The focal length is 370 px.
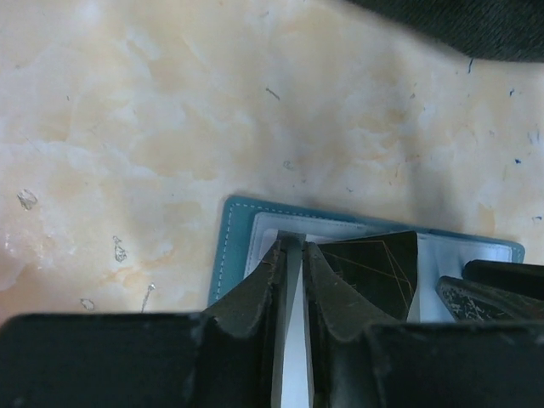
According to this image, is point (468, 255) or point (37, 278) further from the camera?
point (468, 255)

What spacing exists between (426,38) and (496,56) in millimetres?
32

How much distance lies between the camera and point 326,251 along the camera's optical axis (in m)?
0.162

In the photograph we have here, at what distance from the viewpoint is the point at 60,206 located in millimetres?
148

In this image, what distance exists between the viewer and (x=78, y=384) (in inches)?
1.22

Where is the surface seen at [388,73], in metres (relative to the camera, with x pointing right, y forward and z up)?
(0.054, 0.166, 0.060)

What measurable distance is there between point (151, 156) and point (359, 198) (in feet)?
0.304

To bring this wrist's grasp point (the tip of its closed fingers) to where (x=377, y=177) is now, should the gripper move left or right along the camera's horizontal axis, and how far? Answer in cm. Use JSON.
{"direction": "right", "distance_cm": 4.1}

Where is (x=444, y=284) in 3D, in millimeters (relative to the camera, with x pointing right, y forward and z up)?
(79, 161, -36)

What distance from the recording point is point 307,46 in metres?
0.158

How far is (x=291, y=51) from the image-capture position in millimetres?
158

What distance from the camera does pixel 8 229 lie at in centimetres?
14.6

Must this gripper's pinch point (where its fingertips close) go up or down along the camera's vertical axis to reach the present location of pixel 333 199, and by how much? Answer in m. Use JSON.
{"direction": "up", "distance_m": 0.021}

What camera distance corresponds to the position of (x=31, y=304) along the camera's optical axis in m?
0.150

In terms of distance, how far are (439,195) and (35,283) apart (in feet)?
0.595

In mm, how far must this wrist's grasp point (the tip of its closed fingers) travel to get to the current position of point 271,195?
28

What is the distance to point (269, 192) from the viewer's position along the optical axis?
6.38 inches

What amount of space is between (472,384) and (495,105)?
0.189 m

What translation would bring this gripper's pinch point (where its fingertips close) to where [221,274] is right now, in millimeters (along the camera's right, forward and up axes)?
(-31, 12, -11)

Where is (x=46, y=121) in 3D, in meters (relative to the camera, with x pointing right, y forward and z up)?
(-0.086, 0.144, 0.032)

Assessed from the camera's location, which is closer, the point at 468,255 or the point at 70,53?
the point at 70,53

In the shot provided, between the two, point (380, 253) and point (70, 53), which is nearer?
point (70, 53)

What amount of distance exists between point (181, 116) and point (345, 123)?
0.071 meters

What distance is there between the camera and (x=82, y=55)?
5.68 inches

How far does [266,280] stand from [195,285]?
6.9cm
